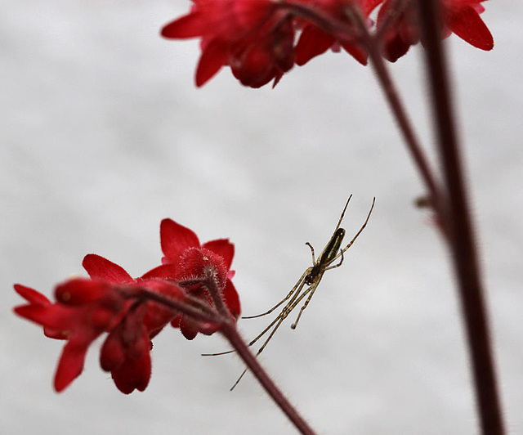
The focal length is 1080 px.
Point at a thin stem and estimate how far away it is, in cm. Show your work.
Pixel: (404, 124)
Endpoints: (361, 20), (446, 234)
Span in the image = sqrt((446 - 361)^2 + (234 - 20)^2) = 230 px
Physical span: about 2.1 cm
Distance = focal length * physical span / span in the image = 1080 * 2.1 / 230 = 9.9 cm
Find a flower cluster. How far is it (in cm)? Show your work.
Pixel: (136, 306)
Endpoints: (46, 335), (229, 268)
Span in the image = sqrt((229 - 46)^2 + (335 - 268)^2) = 195 px
Physical span: about 2.2 cm
Distance = focal length * physical span / span in the image = 1080 * 2.2 / 195 = 12.2 cm
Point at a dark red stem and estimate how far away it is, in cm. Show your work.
Pixel: (232, 338)
Endpoints: (147, 289), (314, 433)
Span in the image = sqrt((314 - 147)^2 + (433 - 289)^2) = 221 px
Physical span: about 2.5 cm
Distance = focal length * physical span / span in the image = 1080 * 2.5 / 221 = 12.2 cm
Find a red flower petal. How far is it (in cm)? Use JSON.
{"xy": [133, 373], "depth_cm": 12.6}
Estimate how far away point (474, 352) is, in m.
0.097
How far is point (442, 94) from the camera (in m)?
0.092
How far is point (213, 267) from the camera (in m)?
0.141
